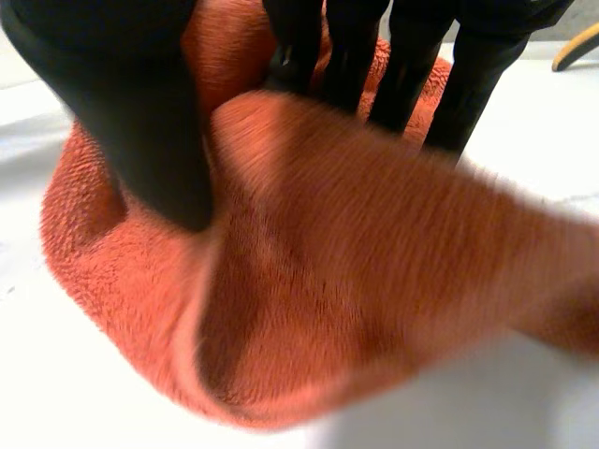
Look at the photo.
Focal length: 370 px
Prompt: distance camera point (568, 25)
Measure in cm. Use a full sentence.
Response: The range from the camera to point (568, 25) is 53.0 cm.

